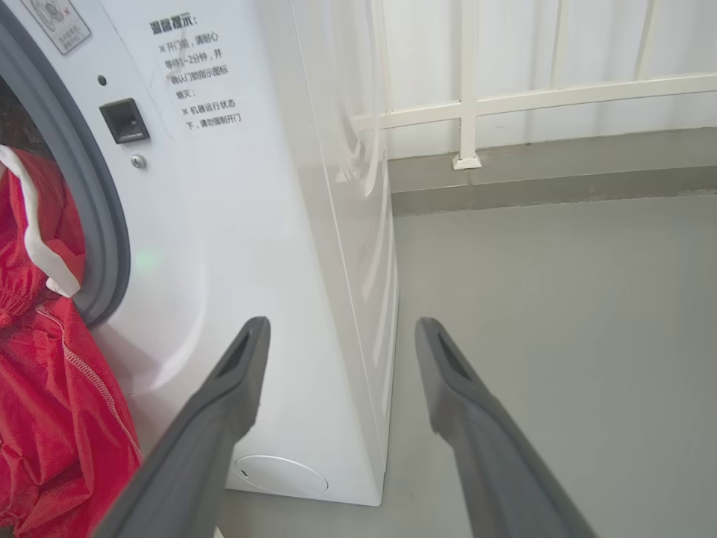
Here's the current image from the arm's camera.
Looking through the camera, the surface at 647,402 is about 48.0 cm away.
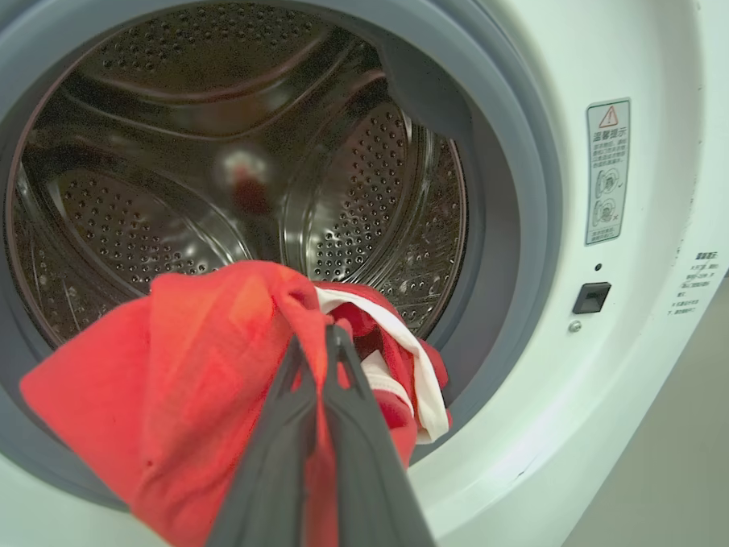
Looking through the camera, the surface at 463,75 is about 16.0 cm away.
